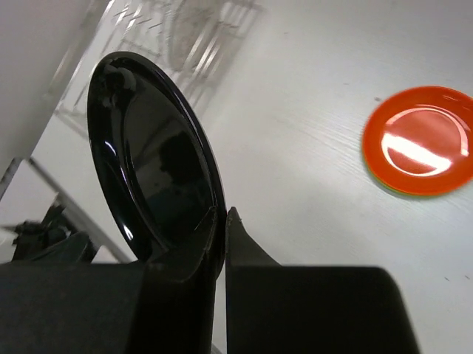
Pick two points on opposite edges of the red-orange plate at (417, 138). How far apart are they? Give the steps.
Physical size ≈ 15.2 cm
Edges: (417, 88), (417, 195)
Apparent size = 195 − 88 = 107 px
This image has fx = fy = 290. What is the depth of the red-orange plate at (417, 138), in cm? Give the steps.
Distance = focal length × physical size ÷ apparent size = 290 × 15.2 ÷ 107 = 41.2 cm
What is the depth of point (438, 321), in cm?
36.7
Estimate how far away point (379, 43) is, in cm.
45.2
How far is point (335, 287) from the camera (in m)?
0.032
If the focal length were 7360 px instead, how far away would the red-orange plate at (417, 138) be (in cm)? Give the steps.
Distance = focal length × physical size ÷ apparent size = 7360 × 15.2 ÷ 107 = 1045.5 cm
